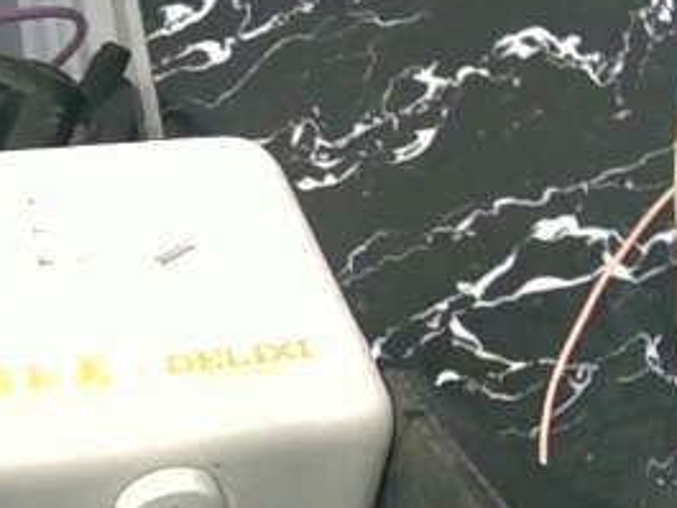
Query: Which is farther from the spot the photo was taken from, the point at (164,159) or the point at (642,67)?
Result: the point at (642,67)
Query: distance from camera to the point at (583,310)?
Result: 51.1 centimetres
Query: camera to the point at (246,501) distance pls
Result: 12.9 centimetres
